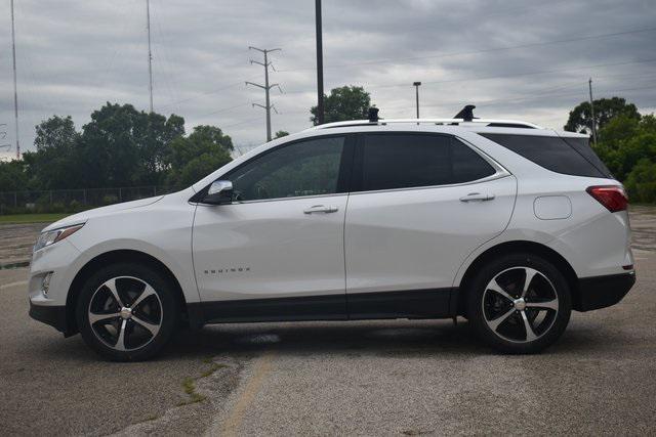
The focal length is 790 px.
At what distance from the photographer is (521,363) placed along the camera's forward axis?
5727mm

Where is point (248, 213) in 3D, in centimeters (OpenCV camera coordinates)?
(-61, -4, 612)

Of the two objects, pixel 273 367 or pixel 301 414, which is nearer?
pixel 301 414

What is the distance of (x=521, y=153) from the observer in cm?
623

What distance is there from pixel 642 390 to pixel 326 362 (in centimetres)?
222

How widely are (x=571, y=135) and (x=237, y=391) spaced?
132 inches

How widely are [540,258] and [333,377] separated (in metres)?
1.84

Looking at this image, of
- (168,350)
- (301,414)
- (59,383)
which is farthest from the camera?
(168,350)

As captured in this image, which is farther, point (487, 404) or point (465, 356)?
point (465, 356)

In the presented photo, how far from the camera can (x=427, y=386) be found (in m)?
5.13

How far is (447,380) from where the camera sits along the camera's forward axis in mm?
5281

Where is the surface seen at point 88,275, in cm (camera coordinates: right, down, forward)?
(-190, 46, 627)

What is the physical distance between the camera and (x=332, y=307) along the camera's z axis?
19.7 ft

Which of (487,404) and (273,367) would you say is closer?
(487,404)

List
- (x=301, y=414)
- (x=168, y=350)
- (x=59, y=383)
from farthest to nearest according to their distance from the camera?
1. (x=168, y=350)
2. (x=59, y=383)
3. (x=301, y=414)

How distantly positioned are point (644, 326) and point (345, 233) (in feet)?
9.68

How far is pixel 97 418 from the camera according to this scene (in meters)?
4.61

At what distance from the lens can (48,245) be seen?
20.8 feet

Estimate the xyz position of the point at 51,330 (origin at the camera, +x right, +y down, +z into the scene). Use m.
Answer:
(-2.73, 1.10, 7.81)

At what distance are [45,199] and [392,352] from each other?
59.4 metres

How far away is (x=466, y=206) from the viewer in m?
6.01

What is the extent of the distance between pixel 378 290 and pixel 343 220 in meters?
0.59

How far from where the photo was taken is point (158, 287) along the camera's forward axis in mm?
6090
